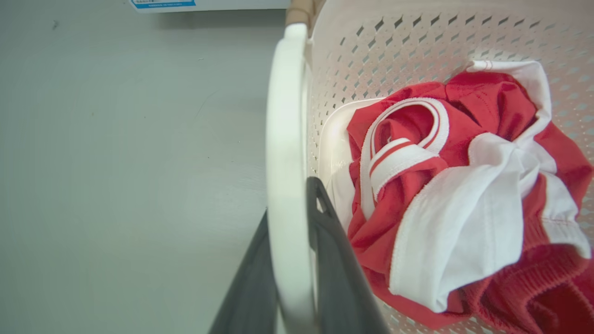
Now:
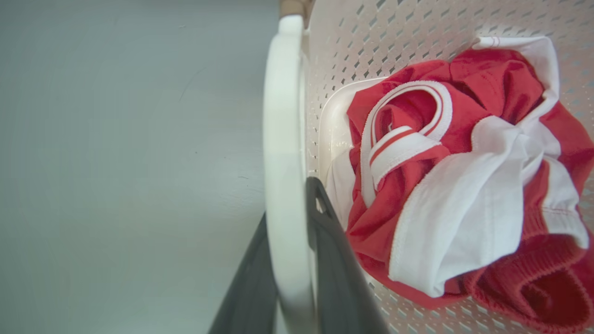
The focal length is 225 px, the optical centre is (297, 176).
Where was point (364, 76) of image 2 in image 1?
[364, 96]
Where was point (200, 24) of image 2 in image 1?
[211, 45]
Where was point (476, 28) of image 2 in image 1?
[469, 53]
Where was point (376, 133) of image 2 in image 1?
[375, 146]
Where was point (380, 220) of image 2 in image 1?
[380, 230]
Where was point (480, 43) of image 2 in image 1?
[473, 66]
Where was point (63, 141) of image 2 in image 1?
[68, 147]
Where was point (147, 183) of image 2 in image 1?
[146, 192]
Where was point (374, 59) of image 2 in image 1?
[373, 79]
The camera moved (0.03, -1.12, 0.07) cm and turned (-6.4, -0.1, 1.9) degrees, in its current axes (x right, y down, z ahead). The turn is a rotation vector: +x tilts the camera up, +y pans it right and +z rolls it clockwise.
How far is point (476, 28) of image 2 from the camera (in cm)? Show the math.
Match in image 1: (469, 53)
Lens distortion: too large to triangulate
Depth by eye: about 16.1 cm
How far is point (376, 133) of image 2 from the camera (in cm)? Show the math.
Match in image 1: (375, 146)
Lens distortion: small
With the camera's turn undone = (375, 146) rotated by (6.4, 0.1, -1.9) degrees = (376, 117)
Shift in y = 117 - 133 = -16 px
Pixels from centre = 117 - 176 = -59 px
Depth = (focal length * move down - pixels from centre * move ahead) / shift = (225 * (-1.12) - (-59) * 0.07) / (-16) = (-252 - (-4.13)) / (-16) = -247.87 / (-16) = 15.5 cm
